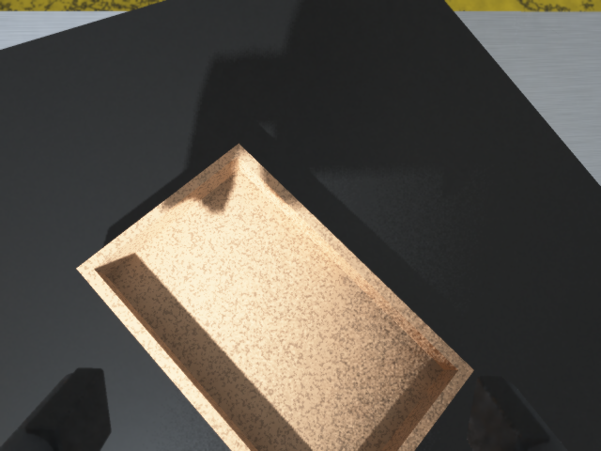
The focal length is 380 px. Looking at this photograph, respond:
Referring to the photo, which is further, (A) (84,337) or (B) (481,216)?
(B) (481,216)

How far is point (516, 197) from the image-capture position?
20.0cm

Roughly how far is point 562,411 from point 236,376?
0.467ft

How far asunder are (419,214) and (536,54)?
0.467 ft

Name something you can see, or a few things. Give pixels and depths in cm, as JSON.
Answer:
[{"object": "tray", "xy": [273, 320], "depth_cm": 16.3}]

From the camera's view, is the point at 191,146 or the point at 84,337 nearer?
the point at 84,337

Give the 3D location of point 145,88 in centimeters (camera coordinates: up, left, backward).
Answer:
(7.2, 8.2, -19.9)

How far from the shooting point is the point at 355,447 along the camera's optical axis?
5.92 inches

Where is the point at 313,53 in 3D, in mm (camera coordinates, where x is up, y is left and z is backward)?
(99, -7, -219)

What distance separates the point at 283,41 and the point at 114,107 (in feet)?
0.328

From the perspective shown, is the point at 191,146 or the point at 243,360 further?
the point at 191,146

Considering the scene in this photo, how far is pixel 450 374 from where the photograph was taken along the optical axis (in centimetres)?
15.5

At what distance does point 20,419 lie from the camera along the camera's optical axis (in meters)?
0.145

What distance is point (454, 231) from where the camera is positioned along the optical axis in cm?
19.0

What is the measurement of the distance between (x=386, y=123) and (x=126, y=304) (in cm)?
15.6

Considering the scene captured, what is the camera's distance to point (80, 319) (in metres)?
0.159

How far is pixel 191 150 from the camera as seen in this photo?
0.623 ft

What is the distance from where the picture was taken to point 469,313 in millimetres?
176
